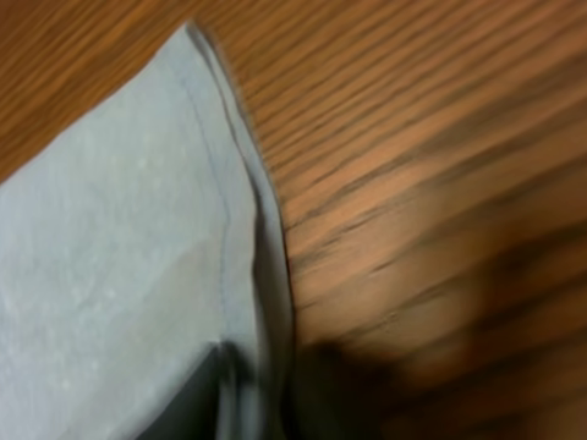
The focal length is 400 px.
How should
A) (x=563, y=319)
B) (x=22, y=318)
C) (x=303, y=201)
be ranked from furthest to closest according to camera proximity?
(x=22, y=318) → (x=303, y=201) → (x=563, y=319)

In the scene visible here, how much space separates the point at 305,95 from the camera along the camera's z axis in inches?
4.26

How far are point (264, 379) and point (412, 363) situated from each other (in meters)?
0.037

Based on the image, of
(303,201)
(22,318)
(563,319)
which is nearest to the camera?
(563,319)

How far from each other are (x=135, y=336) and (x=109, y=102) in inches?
3.12

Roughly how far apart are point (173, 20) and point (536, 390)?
0.460ft

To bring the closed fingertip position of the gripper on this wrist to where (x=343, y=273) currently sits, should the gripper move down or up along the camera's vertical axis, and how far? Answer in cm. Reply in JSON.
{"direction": "up", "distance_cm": 2.1}

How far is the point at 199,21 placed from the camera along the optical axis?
122 mm

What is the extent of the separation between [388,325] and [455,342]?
0.015m

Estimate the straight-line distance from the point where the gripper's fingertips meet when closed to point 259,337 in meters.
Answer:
0.009

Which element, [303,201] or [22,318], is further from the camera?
[22,318]

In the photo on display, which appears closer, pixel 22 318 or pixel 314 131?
pixel 314 131

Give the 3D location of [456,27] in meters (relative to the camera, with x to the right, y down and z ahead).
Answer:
(0.038, -0.046, 0.097)

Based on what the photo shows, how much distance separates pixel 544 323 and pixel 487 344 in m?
0.012

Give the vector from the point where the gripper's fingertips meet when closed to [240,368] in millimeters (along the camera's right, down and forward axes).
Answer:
(-6, 5, 9)

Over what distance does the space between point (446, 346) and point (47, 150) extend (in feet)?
0.478

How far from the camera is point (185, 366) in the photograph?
0.113 m

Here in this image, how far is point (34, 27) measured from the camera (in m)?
0.148

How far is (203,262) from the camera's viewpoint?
113mm

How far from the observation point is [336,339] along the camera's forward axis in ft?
0.333

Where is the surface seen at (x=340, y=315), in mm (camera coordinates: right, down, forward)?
(12, 24, 101)

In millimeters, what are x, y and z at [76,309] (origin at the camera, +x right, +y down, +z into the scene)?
(-75, 31, 130)

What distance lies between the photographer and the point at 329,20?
107mm

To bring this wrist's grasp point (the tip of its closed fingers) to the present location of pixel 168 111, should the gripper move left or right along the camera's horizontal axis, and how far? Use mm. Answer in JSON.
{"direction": "left", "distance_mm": 31}

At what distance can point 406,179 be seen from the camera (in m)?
0.098

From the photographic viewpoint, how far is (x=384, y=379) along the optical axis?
9.7 cm

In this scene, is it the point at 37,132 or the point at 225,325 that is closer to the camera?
the point at 225,325
